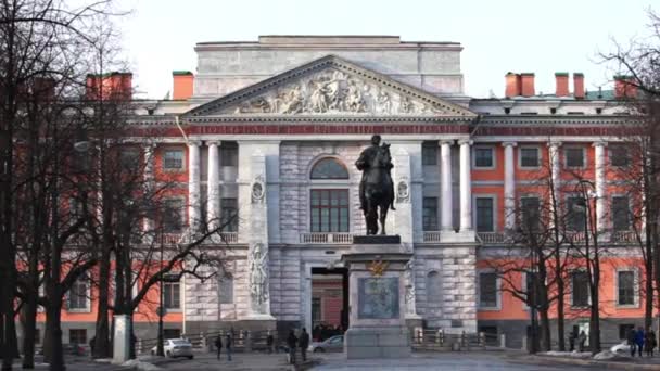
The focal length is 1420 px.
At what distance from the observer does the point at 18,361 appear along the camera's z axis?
212ft

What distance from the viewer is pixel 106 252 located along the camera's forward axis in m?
62.3

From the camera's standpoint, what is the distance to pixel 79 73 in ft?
148

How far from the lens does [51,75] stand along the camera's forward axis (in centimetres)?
4375

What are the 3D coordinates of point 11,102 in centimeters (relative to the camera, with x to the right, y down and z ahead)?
(-912, -238, 4066)

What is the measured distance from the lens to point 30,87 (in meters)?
45.0

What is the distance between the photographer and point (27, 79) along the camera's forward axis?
136 ft

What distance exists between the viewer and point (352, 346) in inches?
1797

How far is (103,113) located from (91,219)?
6.13m

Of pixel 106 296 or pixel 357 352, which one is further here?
pixel 106 296

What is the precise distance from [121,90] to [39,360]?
1394 centimetres

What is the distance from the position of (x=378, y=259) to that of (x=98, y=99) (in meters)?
16.2

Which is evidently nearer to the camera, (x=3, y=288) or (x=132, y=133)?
(x=3, y=288)

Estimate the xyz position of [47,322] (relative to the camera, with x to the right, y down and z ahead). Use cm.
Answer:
(-1114, 541, 5594)

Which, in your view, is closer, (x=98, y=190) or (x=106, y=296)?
(x=98, y=190)

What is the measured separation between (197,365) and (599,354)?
19.2m

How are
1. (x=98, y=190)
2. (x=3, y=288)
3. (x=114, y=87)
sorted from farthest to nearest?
(x=114, y=87) → (x=98, y=190) → (x=3, y=288)

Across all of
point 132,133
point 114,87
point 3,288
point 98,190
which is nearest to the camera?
point 3,288

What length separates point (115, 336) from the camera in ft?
203

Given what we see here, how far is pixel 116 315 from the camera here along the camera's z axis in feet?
210

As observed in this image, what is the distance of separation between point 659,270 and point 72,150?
31.0 meters

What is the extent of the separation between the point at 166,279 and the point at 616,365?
24856 mm

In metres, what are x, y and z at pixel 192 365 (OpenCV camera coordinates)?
(-6.65, 8.70, 68.81)
